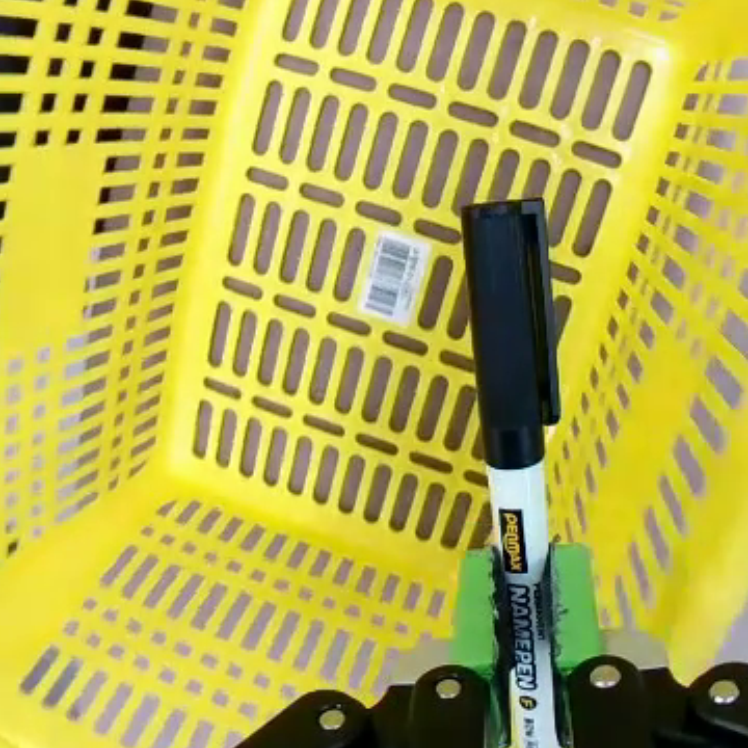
<question>Judging by the image, how wide do you think the black cap is?</question>
<answer>About 1.4 cm.</answer>
<question>Report the longest visible dimension of the black cap.</question>
<answer>close to 4.8 cm</answer>
<question>Out of the small white label located at <402, 256> and the marker, which one is the farther away?</question>
<answer>That would be the small white label.</answer>
<question>Distance of the black cap from the lens?</question>
<answer>About 12.8 cm.</answer>
<question>i need the depth for the basket</question>
<answer>28.4 cm, roughly.</answer>
